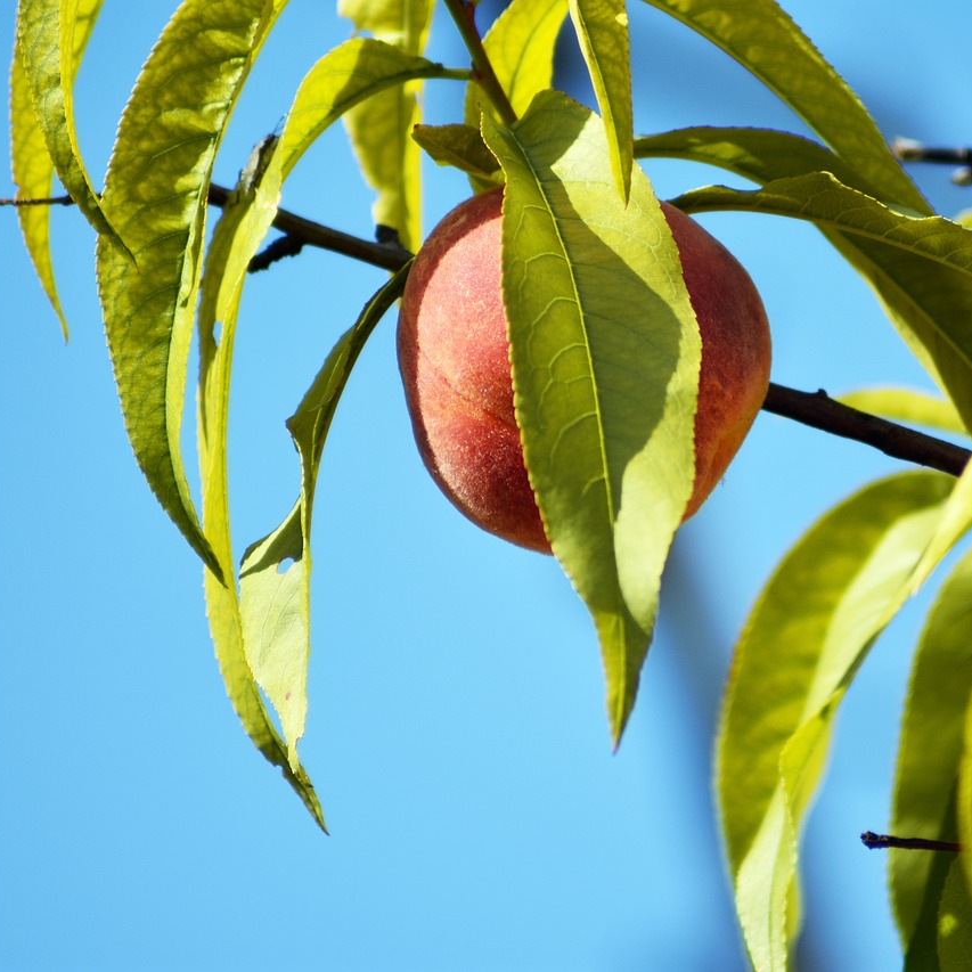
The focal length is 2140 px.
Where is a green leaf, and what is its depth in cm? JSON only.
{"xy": [214, 462], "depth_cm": 36.3}
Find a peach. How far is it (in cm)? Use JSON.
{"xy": [482, 365], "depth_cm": 37.1}
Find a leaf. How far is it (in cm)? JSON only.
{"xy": [596, 373], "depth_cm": 33.1}
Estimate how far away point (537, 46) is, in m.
0.44
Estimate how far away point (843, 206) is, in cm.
37.5
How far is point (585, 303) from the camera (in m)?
0.34
